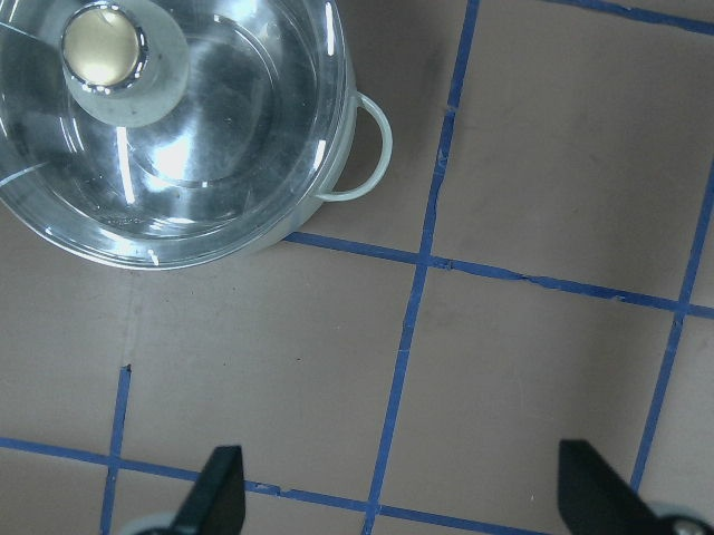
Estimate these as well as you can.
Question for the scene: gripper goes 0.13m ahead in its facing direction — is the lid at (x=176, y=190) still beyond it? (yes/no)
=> yes
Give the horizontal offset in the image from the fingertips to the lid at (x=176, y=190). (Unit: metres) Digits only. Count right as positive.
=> -0.155
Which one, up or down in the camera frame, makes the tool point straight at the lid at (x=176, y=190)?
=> up
